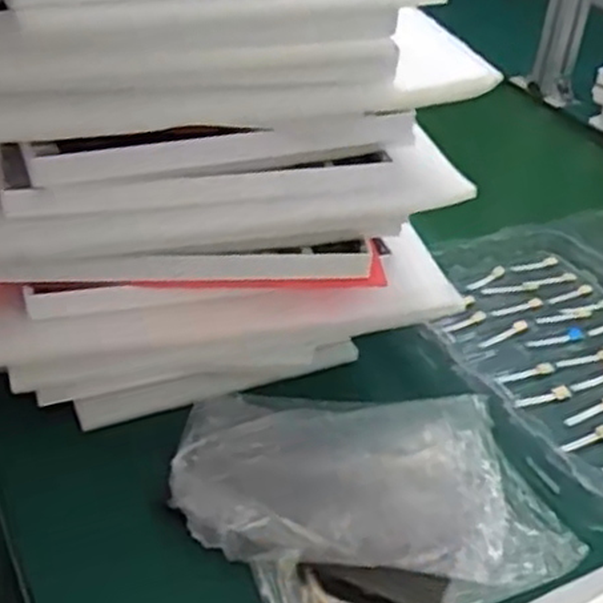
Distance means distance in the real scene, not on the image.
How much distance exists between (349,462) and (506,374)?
0.193 meters

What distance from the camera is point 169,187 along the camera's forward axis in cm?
53.8

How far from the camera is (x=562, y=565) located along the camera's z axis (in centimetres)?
56.2

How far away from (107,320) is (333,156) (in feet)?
0.600

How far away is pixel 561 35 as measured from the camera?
46.14 inches

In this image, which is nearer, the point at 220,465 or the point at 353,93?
the point at 353,93

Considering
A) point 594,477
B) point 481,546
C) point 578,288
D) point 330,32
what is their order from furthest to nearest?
point 578,288 > point 594,477 > point 481,546 > point 330,32

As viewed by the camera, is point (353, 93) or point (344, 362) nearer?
point (353, 93)

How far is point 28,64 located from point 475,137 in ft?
2.859

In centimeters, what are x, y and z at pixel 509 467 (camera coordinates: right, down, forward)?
(14.5, 11.6, 61.9)

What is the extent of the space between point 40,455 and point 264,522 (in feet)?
0.621

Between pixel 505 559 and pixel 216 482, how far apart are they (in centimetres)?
19.1

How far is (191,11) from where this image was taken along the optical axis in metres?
0.456

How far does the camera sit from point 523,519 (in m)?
0.590

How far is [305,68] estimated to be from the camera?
501 millimetres

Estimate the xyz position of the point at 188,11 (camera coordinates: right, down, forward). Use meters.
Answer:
(-0.060, -0.155, 0.456)

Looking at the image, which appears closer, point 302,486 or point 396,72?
point 396,72

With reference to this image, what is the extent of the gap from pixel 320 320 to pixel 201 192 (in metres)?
0.122

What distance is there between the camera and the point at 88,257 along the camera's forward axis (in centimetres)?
55.6

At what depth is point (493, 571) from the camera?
0.541 metres

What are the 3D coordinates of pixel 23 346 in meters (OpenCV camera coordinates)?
(-0.175, 0.028, 0.558)

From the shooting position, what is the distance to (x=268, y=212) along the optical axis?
1.819 ft

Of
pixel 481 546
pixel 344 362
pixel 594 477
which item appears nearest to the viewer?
pixel 481 546
